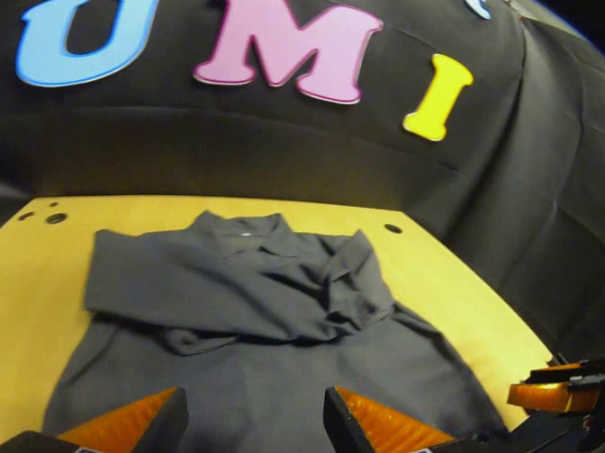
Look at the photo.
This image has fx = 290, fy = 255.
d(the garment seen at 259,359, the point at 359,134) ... 60.2 cm
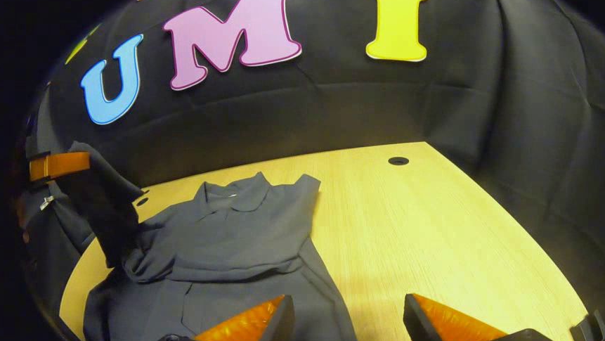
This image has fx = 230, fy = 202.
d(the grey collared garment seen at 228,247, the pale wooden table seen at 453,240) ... 34.8 cm
